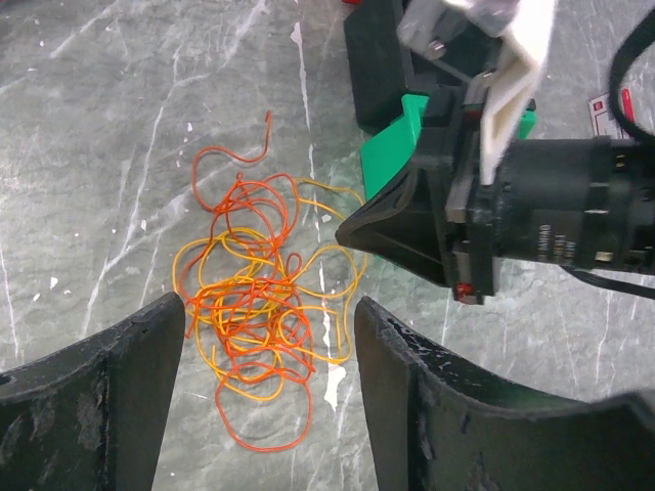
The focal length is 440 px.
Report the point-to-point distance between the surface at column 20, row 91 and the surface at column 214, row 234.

About 15.7 cm

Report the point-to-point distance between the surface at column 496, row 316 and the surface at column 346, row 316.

About 16.9 cm

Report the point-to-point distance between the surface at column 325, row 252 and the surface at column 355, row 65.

About 16.8 cm

